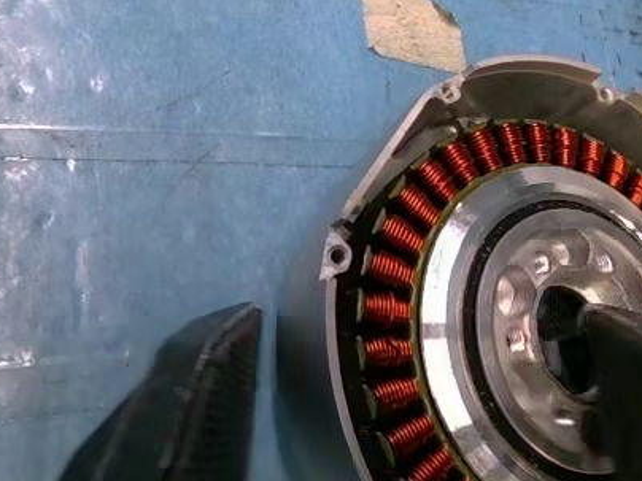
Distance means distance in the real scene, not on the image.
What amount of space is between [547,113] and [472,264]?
41mm

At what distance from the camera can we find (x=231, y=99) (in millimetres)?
121

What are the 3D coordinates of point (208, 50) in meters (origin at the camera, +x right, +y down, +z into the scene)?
(-0.021, -0.036, 0.122)

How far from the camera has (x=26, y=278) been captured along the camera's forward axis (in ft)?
0.324

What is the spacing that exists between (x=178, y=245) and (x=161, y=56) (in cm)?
3.6

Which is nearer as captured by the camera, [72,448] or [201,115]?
[72,448]

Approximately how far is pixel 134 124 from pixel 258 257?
0.032m

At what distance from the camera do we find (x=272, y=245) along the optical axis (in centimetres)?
11.6

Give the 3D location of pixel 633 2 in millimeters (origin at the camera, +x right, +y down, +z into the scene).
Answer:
(91, -70, 180)

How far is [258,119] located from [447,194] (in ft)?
0.134

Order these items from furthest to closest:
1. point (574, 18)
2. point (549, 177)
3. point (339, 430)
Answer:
point (574, 18), point (549, 177), point (339, 430)

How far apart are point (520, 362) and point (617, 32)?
0.122m

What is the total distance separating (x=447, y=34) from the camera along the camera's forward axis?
0.487 ft

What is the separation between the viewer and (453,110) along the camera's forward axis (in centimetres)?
11.0

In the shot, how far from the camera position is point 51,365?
0.096 m

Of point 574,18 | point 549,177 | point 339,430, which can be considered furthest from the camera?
point 574,18

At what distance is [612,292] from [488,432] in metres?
0.035

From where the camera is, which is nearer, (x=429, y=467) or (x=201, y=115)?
(x=429, y=467)

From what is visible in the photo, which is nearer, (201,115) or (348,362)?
(348,362)

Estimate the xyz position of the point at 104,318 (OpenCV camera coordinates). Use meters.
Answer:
(-0.035, 0.013, 0.101)

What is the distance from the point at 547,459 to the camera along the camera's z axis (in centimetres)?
9.4

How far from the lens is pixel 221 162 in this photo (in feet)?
0.382

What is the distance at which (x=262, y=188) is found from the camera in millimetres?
118
